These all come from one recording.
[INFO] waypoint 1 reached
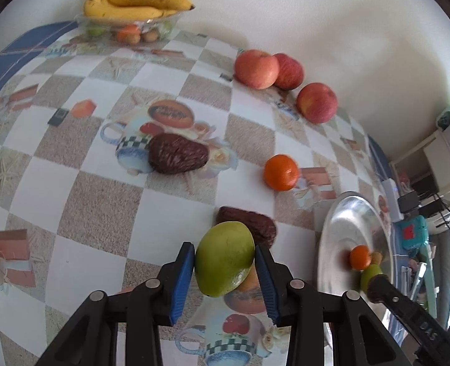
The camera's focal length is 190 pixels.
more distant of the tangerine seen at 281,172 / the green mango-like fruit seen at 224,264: tangerine
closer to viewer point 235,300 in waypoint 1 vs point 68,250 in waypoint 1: point 68,250 in waypoint 1
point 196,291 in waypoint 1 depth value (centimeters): 13.6
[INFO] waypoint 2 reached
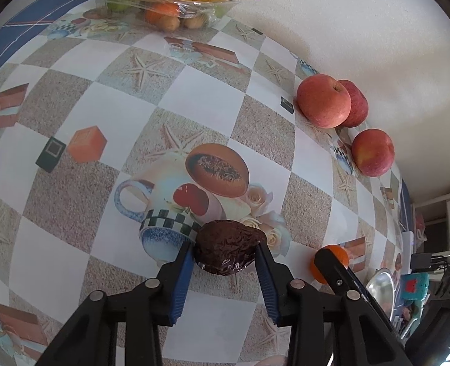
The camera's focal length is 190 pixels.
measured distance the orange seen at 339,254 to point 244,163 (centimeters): 12.0
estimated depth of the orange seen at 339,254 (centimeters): 14.3
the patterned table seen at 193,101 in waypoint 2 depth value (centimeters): 15.5
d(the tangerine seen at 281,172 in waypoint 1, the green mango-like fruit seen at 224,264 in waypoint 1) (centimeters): 11.5
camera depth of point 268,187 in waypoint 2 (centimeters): 16.3
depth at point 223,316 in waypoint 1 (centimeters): 13.3
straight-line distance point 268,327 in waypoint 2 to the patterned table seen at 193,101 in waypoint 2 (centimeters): 20.9
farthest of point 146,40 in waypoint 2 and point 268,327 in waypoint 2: point 146,40 in waypoint 2
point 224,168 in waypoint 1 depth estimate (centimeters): 19.7
